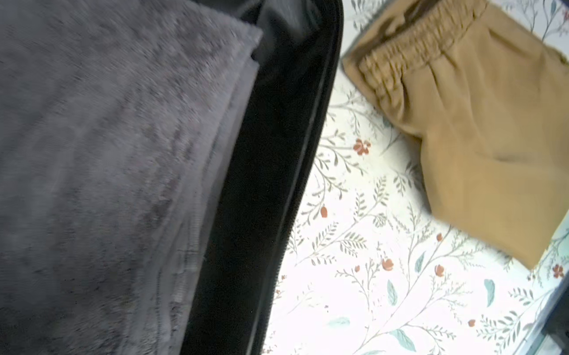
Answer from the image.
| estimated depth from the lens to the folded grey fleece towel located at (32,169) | 0.197 m |
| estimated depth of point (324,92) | 0.205 m |
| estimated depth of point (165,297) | 0.196 m |
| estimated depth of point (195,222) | 0.211 m |
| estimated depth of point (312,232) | 0.287 m |
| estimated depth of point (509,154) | 0.314 m |
